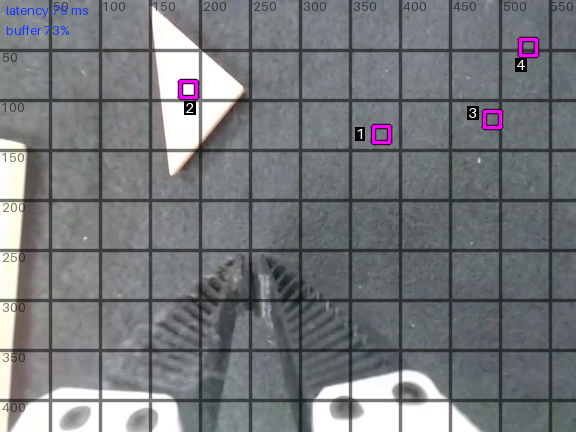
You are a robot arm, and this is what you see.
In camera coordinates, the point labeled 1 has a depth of 133mm.
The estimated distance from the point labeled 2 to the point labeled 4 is 108mm.
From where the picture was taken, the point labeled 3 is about 133mm away.
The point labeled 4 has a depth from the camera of 130mm.
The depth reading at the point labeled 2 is 121mm.
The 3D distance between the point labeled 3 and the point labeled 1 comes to 36mm.
